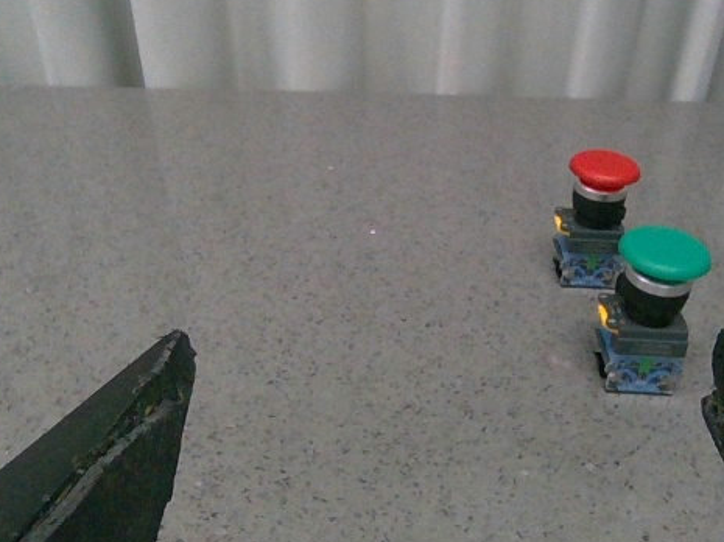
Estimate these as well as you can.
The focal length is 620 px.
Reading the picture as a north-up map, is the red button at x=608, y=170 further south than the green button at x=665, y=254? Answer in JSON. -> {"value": "no"}
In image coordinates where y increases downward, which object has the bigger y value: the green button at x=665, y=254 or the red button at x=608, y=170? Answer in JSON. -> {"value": "the green button"}
